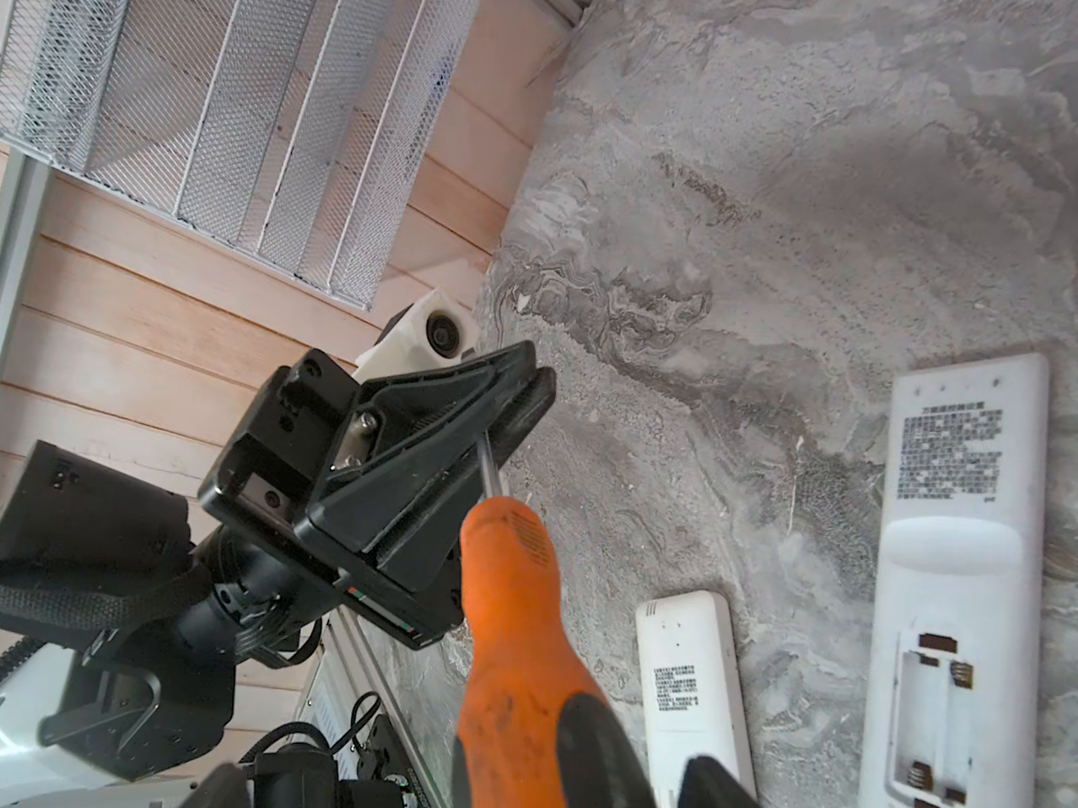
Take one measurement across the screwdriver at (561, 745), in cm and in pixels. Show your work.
True size ≈ 2.3 cm
Endpoints: (455, 761), (624, 736)
Size in the image = √((624 − 455)² + (761 − 736)²) = 171 px
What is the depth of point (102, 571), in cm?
20.7
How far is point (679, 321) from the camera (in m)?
0.39
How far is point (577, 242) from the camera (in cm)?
51.3
